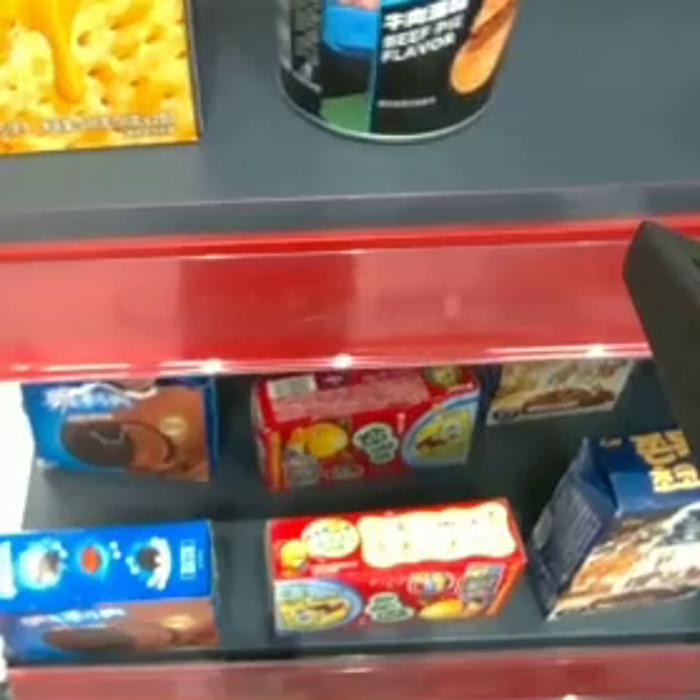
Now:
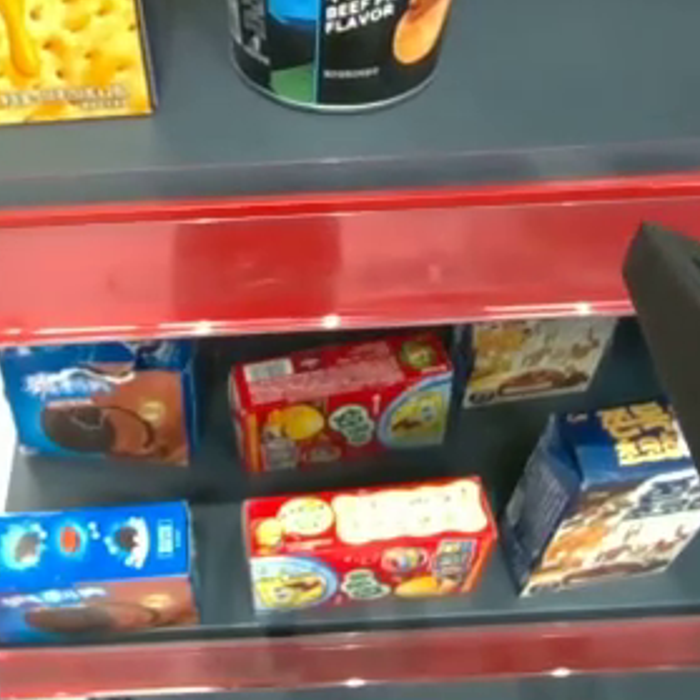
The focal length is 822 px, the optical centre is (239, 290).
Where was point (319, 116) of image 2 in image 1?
[371, 146]
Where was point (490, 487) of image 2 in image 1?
[517, 510]
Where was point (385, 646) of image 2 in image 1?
[404, 669]
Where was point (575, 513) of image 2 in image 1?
[608, 539]
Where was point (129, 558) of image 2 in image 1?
[150, 579]
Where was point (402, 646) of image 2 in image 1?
[422, 670]
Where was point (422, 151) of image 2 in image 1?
[480, 185]
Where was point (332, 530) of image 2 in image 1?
[357, 553]
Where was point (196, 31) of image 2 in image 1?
[244, 56]
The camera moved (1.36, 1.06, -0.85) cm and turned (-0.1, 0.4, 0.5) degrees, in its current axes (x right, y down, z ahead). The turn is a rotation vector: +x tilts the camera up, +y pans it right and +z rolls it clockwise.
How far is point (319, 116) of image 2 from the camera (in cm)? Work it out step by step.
Match in image 1: (371, 146)
Lens distortion: small
With the camera's turn undone = (371, 146) rotated by (0.1, -0.4, -0.5) degrees = (364, 144)
Parallax in x = 364 - 319 = 45 px
Pixels from centre = 364 - 239 = 125 px
Depth = (focal length * move right - pixels from centre * move ahead) / parallax = (822 * 1.36 - 125 * (-0.85)) / 45 = (1117.92 - (-106.25)) / 45 = 1224.17 / 45 = 27.2 cm
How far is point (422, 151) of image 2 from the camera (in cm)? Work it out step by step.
Match in image 1: (480, 185)
Lens distortion: small
With the camera's turn undone = (480, 185) rotated by (0.1, -0.4, -0.5) degrees = (473, 182)
Parallax in x = 473 - 422 = 51 px
Pixels from centre = 473 - 239 = 234 px
Depth = (focal length * move right - pixels from centre * move ahead) / parallax = (822 * 1.36 - 234 * (-0.85)) / 51 = (1117.92 - (-198.9)) / 51 = 1316.82 / 51 = 25.8 cm
